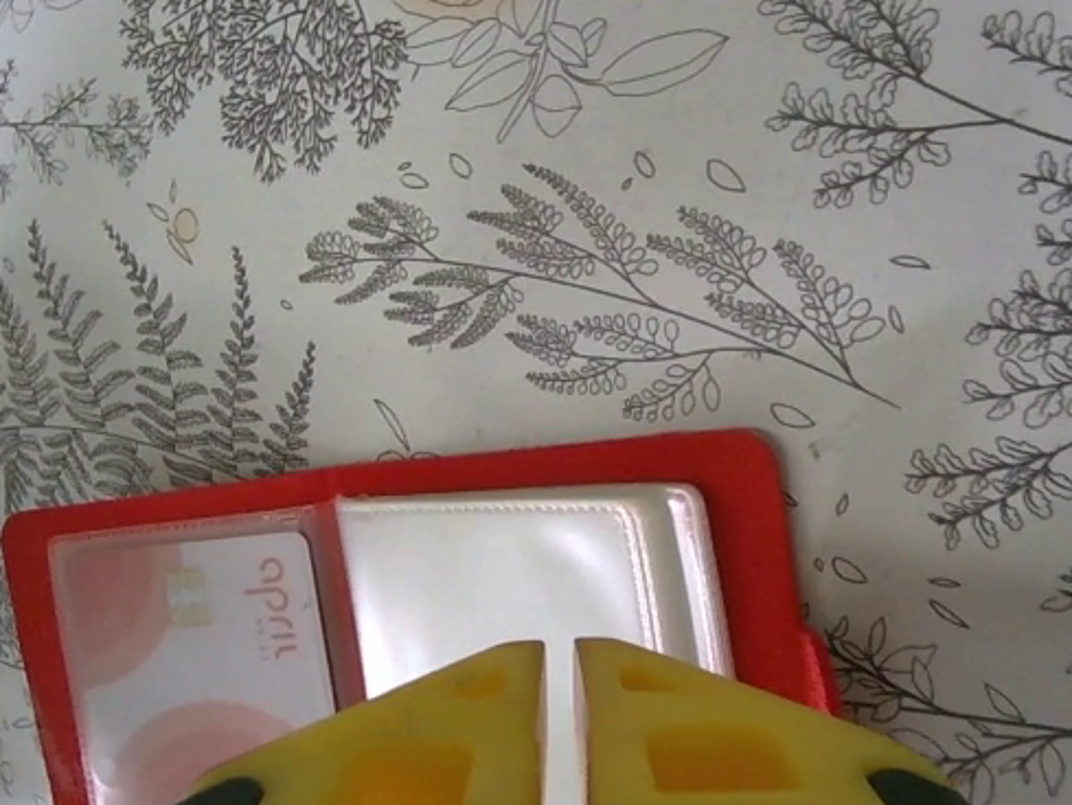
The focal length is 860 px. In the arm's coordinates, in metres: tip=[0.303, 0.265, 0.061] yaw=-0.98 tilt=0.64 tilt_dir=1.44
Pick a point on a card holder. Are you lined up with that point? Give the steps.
Card holder: pixel (746, 488)
Going straight down, the gripper lands at: (688, 583)
Gap right in the image ≈ 0.008 m
Gap up in the image ≈ 0.015 m
Image right, in the arm's axes = (cos(yaw), sin(yaw)) = (cos(-0.98), sin(-0.98)) = (0.557, -0.830)
Image up, in the arm's axes = (-sin(yaw), cos(yaw)) = (0.830, 0.557)
Move = gap right × image right + gap up × image up = 0.008 × (0.557, -0.830) + 0.015 × (0.830, 0.557) = (0.017, 0.002) m
Goal = tip + move = (0.303, 0.265) + (0.017, 0.002) = (0.320, 0.267) m
Length of the move = √(0.017² + 0.002²) = 0.017 m
Lined up (within 0.02 m)? 0.017 < 0.02, so yes
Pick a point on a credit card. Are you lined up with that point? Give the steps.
Credit card: pixel (194, 641)
Going straight down, the gripper lands at: (688, 583)
Gap right in the image ≈ -0.097 m
Gap up in the image ≈ -0.021 m
Image right, in the arm's axes = (cos(yaw), sin(yaw)) = (cos(-0.98), sin(-0.98)) = (0.557, -0.830)
Image up, in the arm's axes = (-sin(yaw), cos(yaw)) = (0.830, 0.557)
Move = gap right × image right + gap up × image up = -0.097 × (0.557, -0.830) + (-0.021) × (0.830, 0.557) = (-0.071, 0.069) m
Goal = tip + move = (0.303, 0.265) + (-0.071, 0.069) = (0.232, 0.334) m
Length of the move = √((-0.071)² + 0.069²) = 0.099 m
Lined up (within 0.02 m)? 0.099 ≥ 0.02, so no
